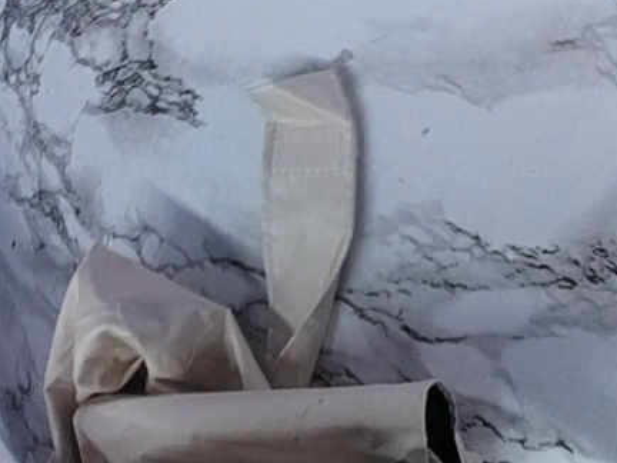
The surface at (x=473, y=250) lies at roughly 12.0 centimetres from the camera.
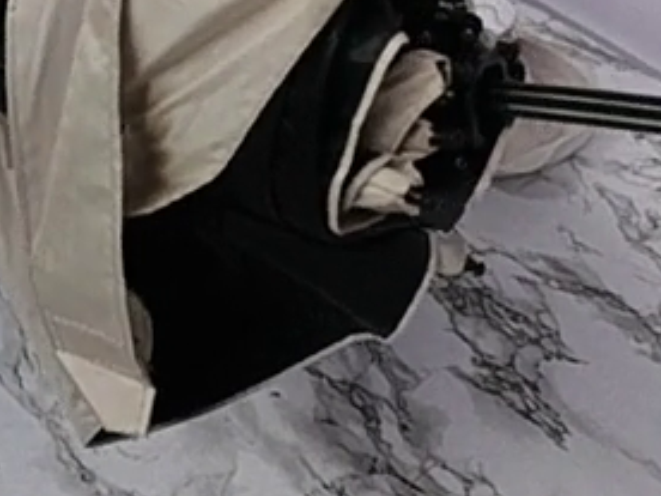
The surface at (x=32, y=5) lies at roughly 15.7 centimetres from the camera.
